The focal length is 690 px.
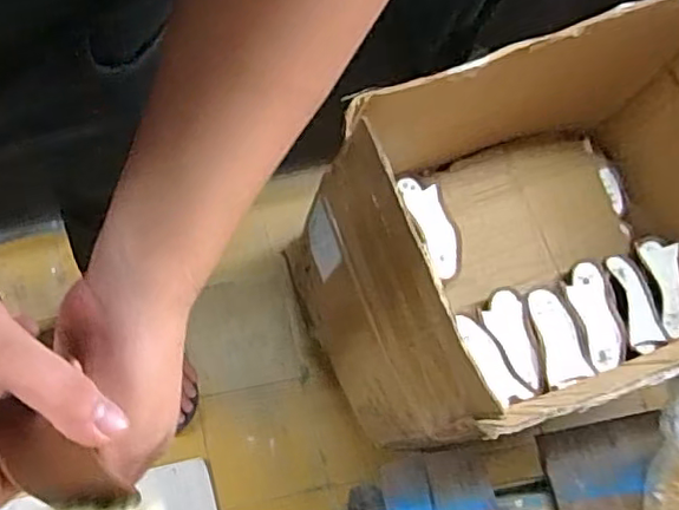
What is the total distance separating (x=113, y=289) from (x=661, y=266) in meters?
1.245

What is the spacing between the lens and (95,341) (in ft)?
1.133

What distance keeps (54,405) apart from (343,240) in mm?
795

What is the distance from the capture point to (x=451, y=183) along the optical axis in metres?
1.329

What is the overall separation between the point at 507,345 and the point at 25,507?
3.023 feet

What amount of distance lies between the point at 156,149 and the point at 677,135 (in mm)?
1199

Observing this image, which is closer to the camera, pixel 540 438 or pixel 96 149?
pixel 96 149

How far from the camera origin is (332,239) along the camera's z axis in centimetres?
107.9

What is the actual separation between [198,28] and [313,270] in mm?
821

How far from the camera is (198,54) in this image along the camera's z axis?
1.196 ft

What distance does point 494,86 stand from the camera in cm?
126.0

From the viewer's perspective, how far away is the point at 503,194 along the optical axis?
4.599 ft

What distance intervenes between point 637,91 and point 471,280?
416 mm

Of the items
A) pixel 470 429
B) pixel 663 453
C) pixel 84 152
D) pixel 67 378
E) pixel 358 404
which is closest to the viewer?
pixel 67 378

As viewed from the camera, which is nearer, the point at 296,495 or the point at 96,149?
the point at 96,149

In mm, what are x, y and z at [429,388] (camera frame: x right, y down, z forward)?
(111, 185, 960)

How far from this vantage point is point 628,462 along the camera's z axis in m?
1.031

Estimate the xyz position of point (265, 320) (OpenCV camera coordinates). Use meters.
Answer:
(-0.153, 0.130, 1.321)

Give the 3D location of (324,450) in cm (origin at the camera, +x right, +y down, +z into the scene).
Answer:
(-3.6, 36.3, 125.5)

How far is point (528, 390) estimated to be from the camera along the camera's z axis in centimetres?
123.4

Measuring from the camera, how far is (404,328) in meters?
0.965

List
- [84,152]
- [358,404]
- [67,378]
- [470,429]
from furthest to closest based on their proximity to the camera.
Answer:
[358,404], [470,429], [84,152], [67,378]

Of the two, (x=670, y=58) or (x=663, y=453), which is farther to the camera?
(x=670, y=58)
